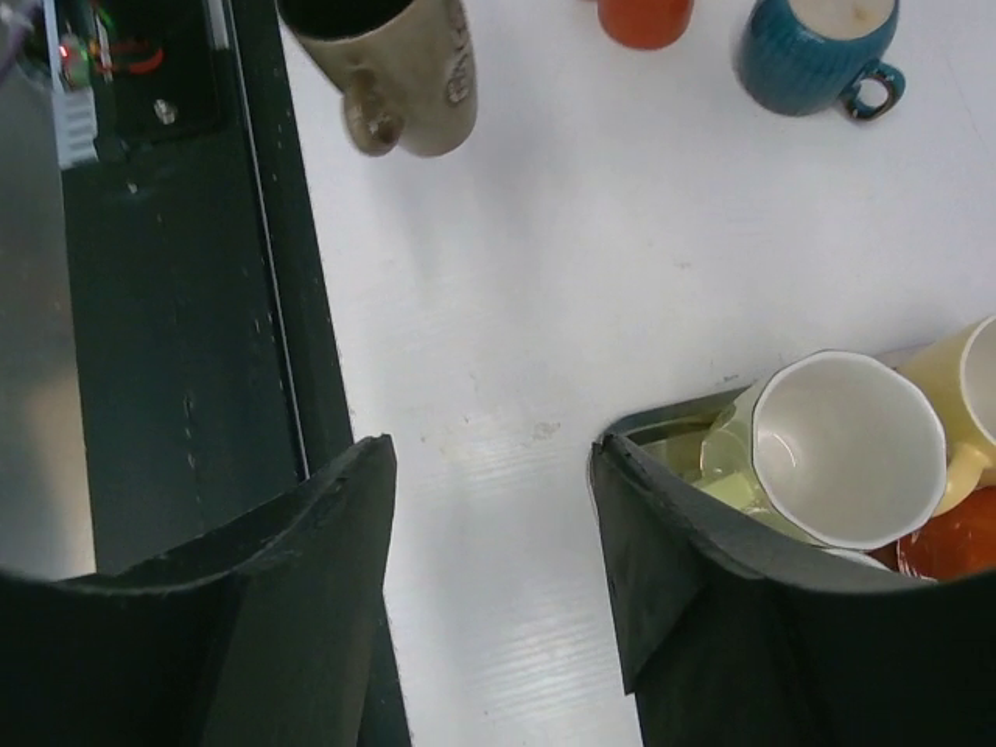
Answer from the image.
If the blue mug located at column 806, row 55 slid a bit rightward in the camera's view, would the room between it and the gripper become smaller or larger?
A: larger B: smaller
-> A
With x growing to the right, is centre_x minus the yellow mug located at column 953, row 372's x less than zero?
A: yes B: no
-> A
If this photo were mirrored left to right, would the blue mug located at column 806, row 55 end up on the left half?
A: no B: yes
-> B
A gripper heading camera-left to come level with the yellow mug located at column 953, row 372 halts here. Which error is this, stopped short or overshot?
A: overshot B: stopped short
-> A
